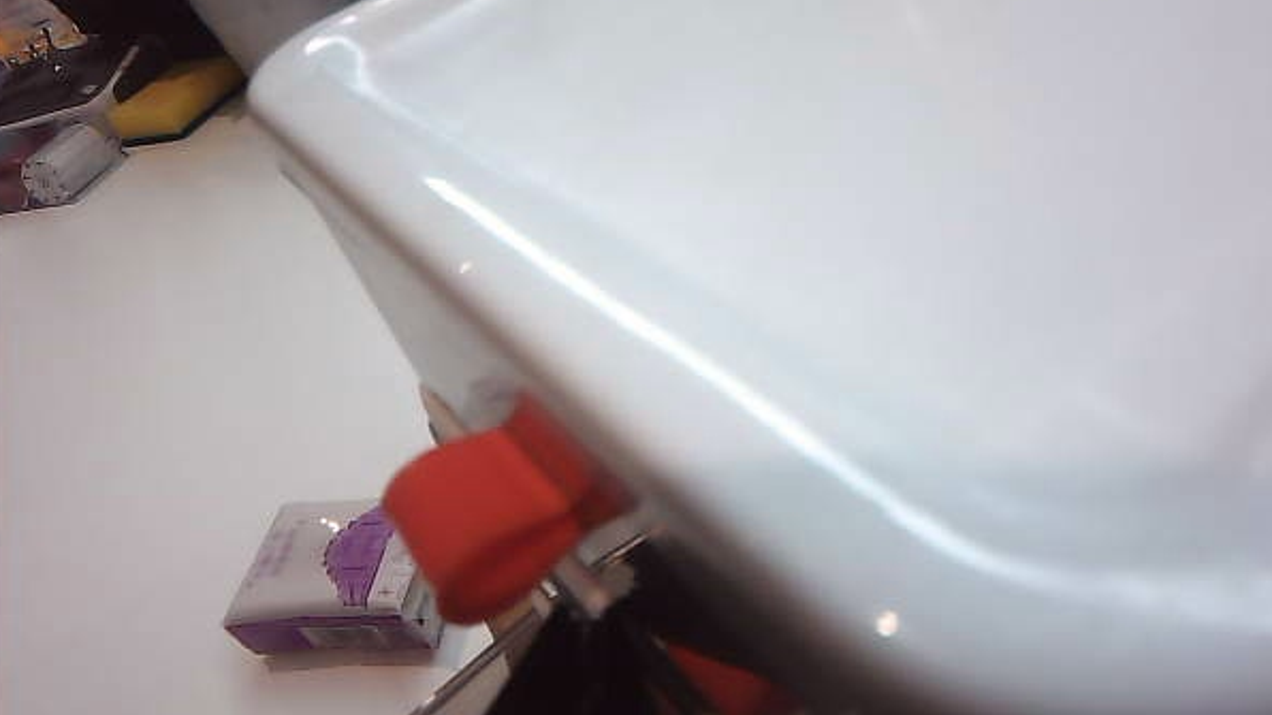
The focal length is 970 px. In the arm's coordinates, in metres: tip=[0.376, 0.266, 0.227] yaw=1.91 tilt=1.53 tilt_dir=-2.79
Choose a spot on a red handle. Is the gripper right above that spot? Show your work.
Red handle: at (485, 509)
Spot straight below the gripper: (589, 647)
Offset right in the image ≈ -0.004 m
Offset up in the image ≈ -0.001 m
Image right, in the arm's axes = (cos(yaw), sin(yaw)) = (cos(1.91), sin(1.91)) = (-0.333, 0.943)
Image up, in the arm's axes = (-sin(yaw), cos(yaw)) = (-0.943, -0.333)
Move = offset right × image right + offset up × image up = -0.004 × (-0.333, 0.943) + (-0.001) × (-0.943, -0.333) = (0.002, -0.003) m
Goal = tip + move = (0.376, 0.266) + (0.002, -0.003) = (0.378, 0.263) m
Distance to move = √(0.002² + (-0.003)²) = 0.004 m
Lined up (within 0.02 m)? 0.004 < 0.02, so yes
